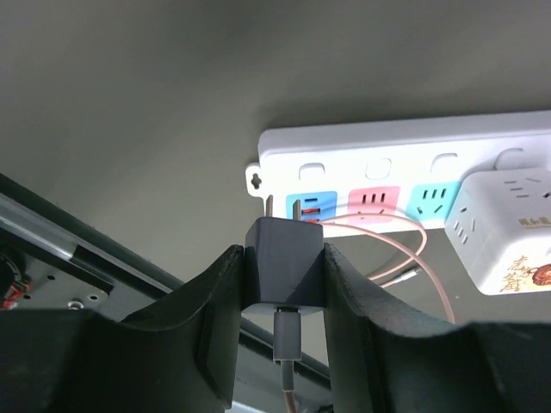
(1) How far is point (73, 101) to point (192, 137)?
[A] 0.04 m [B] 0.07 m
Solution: B
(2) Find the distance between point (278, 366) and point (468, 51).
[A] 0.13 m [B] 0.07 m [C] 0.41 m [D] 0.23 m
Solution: C
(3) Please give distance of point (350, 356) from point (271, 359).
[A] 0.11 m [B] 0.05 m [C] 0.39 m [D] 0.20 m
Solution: C
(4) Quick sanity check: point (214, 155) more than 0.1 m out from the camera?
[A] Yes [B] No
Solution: A
